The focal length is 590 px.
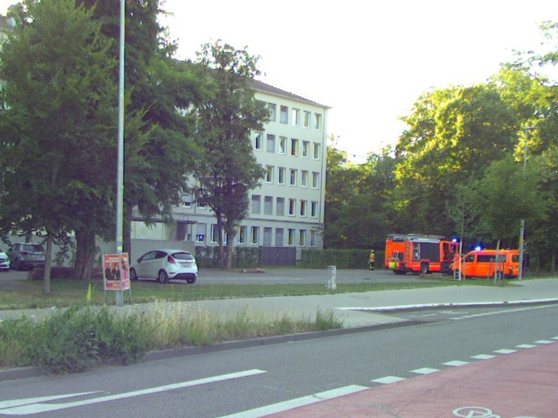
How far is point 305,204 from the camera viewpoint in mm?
69304

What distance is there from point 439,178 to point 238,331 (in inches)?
2265

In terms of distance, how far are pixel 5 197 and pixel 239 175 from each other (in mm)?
24660

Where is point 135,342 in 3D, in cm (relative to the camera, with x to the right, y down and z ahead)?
(-212, 190, 850)

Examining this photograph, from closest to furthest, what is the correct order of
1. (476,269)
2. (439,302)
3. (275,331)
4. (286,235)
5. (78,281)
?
1. (275,331)
2. (439,302)
3. (78,281)
4. (476,269)
5. (286,235)

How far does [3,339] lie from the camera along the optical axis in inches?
302

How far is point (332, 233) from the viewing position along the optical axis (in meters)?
63.8

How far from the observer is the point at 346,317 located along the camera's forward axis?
14.4 metres

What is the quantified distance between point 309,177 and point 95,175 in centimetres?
5322

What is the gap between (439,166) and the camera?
64.2 m

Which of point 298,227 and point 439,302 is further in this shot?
point 298,227

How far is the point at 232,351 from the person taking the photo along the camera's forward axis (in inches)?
377

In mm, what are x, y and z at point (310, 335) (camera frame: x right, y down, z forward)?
(595, 2378, 11817)

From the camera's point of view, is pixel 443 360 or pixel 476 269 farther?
pixel 476 269

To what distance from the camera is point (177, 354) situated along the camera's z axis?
9068 mm

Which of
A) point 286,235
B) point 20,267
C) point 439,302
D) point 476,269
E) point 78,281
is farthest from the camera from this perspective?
point 286,235

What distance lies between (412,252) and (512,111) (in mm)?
20570

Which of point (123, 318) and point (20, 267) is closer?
point (123, 318)

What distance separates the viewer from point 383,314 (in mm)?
15481

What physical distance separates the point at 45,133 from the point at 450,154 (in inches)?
2420

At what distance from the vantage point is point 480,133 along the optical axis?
6135cm

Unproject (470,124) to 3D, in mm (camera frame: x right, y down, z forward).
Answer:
(17361, -7424, 60946)

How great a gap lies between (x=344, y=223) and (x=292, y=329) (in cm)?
5452
